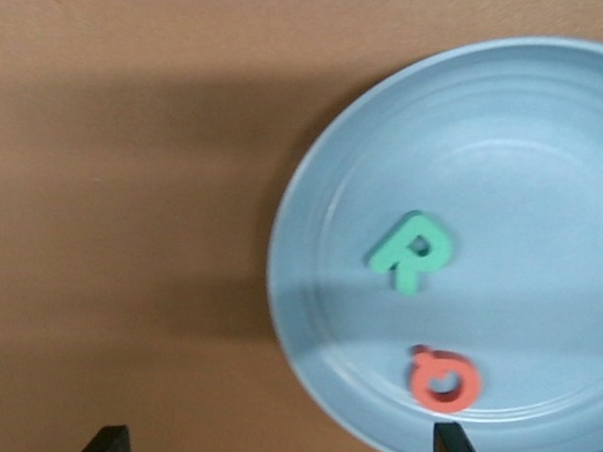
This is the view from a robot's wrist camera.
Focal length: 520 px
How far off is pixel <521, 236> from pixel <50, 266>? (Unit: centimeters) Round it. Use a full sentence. A straight line from pixel <50, 266> to pixel <521, 236> would be 23 centimeters long.
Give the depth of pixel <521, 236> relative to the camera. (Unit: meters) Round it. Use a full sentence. Pixel <521, 236> has a depth from the camera of 0.22 meters.
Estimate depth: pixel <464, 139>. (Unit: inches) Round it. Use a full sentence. The distance from the camera to pixel <464, 139> is 8 inches.
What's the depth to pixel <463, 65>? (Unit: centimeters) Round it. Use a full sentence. Pixel <463, 65> has a depth from the camera of 19 centimeters.
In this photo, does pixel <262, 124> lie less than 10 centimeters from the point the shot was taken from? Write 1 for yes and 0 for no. 0
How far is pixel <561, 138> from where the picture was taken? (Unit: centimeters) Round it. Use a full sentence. Pixel <561, 138> is at a depth of 21 centimeters.
